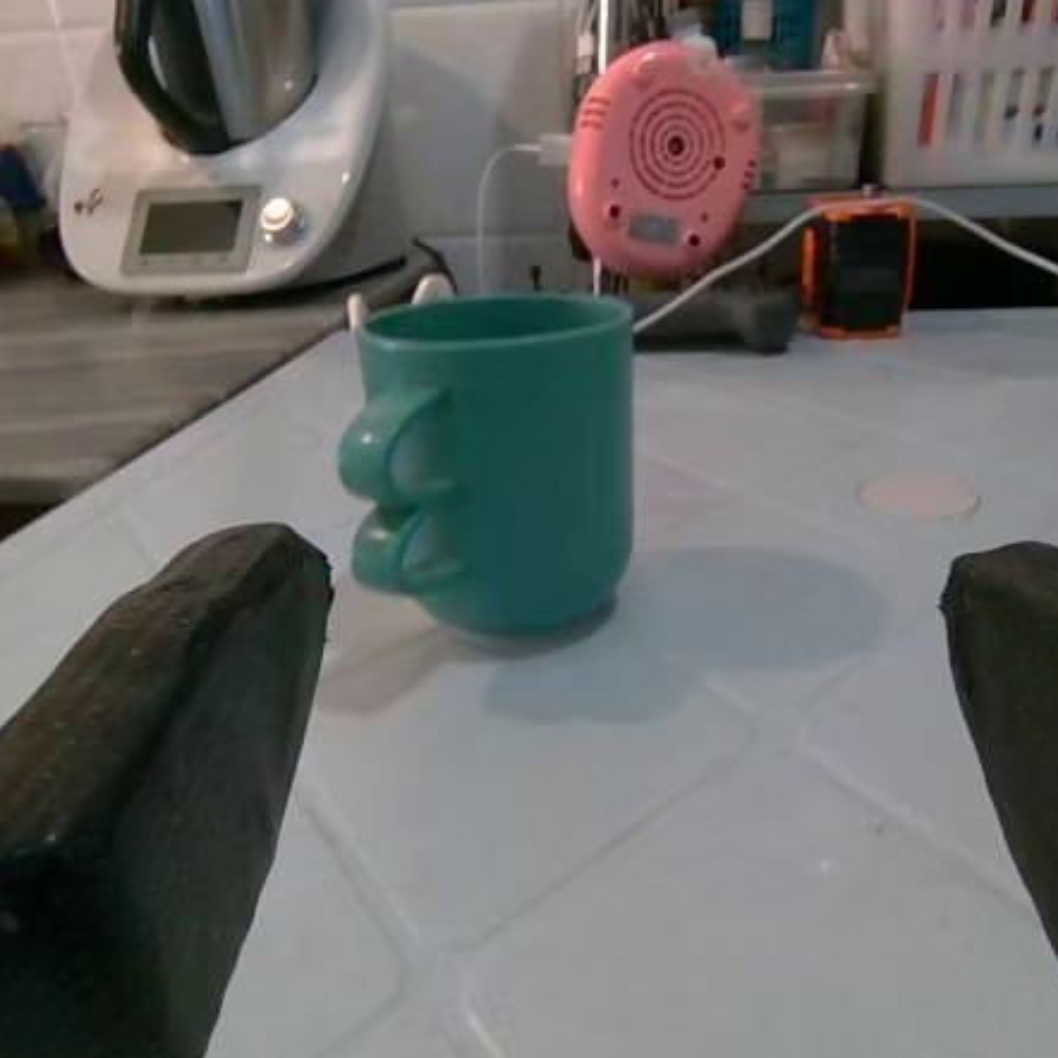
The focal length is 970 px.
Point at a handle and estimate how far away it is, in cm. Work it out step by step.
Position in the image: (381, 549)
Edge pixels: (405, 595), (411, 511)
Apparent span = sqrt((411 - 405)^2 + (595 - 511)^2) = 84 px
Physical span: about 2.2 cm
Depth = focal length * physical span / apparent span = 970 * 2.2 / 84 = 25.4 cm
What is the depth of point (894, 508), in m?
0.381
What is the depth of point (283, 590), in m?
0.087
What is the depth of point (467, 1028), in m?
0.174
